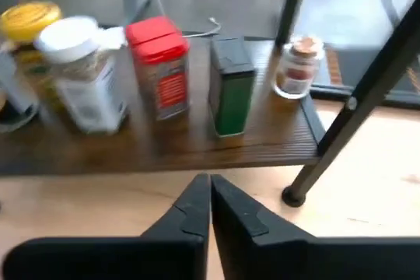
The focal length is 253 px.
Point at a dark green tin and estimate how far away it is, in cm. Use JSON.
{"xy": [233, 89], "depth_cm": 21.9}
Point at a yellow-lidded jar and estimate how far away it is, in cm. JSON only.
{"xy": [25, 23], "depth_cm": 20.2}
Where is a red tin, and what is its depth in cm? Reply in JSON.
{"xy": [159, 66], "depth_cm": 22.8}
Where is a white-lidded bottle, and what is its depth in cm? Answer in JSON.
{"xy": [81, 70], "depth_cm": 20.2}
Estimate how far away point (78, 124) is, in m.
0.277
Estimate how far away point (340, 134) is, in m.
0.215
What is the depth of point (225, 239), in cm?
7.8
